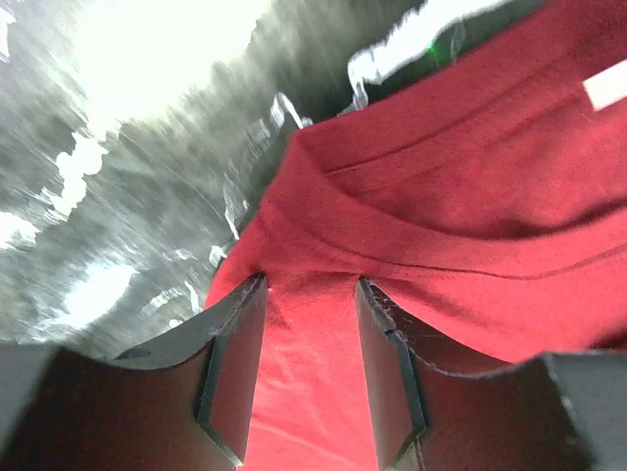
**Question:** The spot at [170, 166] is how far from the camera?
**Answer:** Roughly 0.128 meters.

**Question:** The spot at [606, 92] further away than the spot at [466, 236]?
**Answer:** no

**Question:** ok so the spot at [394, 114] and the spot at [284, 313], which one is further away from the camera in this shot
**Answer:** The spot at [284, 313] is farther.

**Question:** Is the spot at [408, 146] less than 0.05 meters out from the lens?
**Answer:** no

